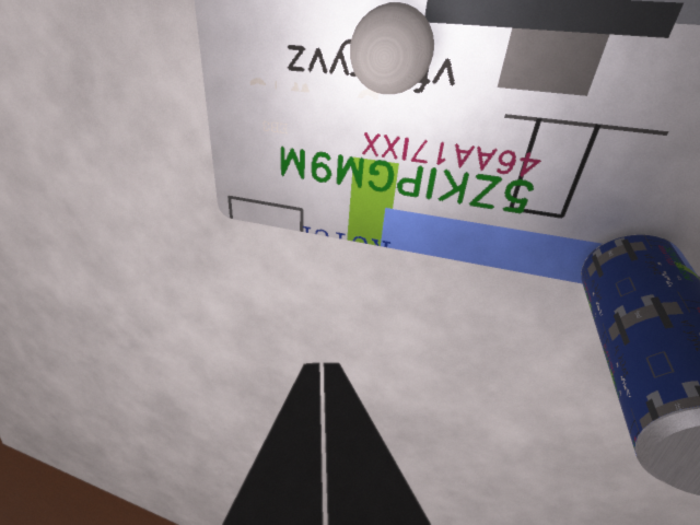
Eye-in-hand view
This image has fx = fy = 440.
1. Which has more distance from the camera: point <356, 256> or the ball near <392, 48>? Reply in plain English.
I think point <356, 256>.
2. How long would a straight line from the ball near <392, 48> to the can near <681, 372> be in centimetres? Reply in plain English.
Looks like 18.4 centimetres.
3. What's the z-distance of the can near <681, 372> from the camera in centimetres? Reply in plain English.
The can near <681, 372> sits about 18.5 centimetres away.
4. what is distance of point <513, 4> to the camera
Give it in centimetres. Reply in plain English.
Roughly 22.4 centimetres from the viewpoint.
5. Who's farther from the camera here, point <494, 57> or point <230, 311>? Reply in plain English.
The farther one is point <230, 311>.
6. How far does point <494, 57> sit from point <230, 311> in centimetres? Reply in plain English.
roughly 29.0 centimetres
